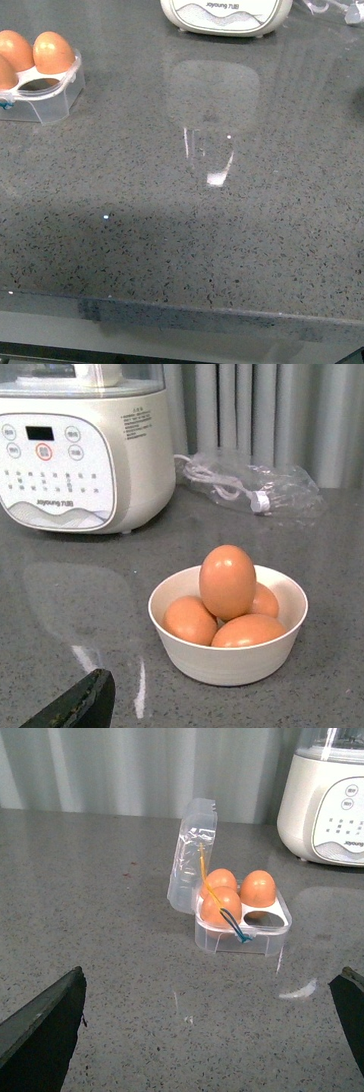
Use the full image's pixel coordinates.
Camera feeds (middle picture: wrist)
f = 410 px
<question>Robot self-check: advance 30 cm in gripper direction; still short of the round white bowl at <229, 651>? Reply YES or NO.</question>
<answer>NO</answer>
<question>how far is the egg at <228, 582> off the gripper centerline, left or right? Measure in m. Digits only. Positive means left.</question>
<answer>0.015</answer>
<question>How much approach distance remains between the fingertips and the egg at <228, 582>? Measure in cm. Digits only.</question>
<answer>17.1</answer>
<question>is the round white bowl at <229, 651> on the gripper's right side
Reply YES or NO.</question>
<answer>NO</answer>
